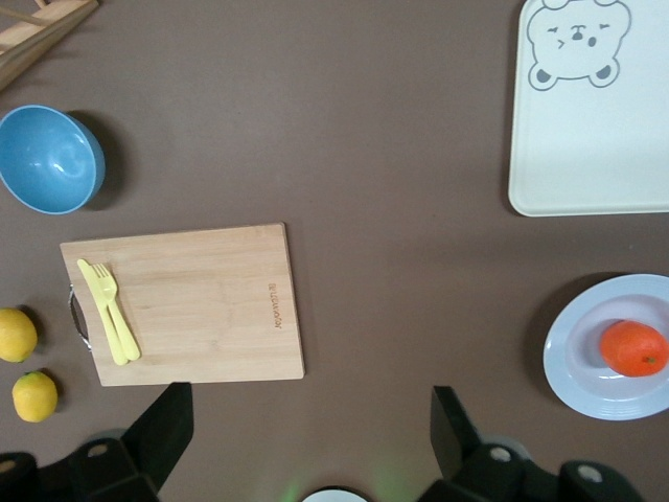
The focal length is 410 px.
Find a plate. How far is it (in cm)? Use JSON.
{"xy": [604, 394], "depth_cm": 58.3}
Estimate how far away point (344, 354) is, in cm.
60.9
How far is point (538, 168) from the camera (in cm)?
51.7
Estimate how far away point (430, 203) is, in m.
0.54
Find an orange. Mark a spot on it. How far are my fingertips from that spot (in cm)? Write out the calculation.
Where the fingertips would meet: pixel (312, 408), depth ≈ 16.4 cm
Orange: pixel (632, 347), depth ≈ 51.9 cm
Forward = object depth - fingertip depth = 51.9 - 16.4 = 35.5 cm
Right of the fingertips ≈ 39.2 cm
Down from the fingertips ≈ 5.7 cm
Straight-line distance = sqrt(forward^2 + right^2 + down^2) = sqrt(35.5^2 + 39.2^2 + 5.7^2) = 53.2 cm
